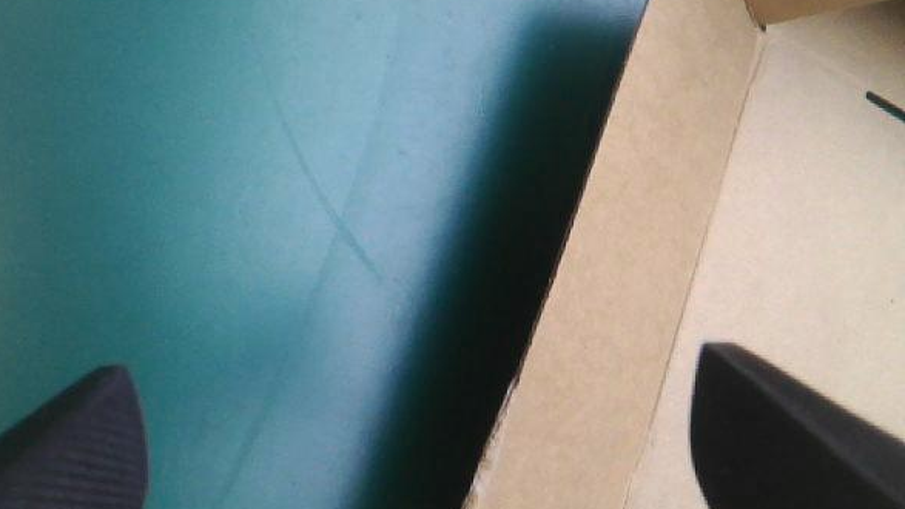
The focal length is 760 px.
**Question:** Distance from the jaw tips to the box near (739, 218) along the approach axis?
**Answer:** 199 millimeters

**Question:** For alignment with the box, would you move the gripper left or right?
**Answer:** right

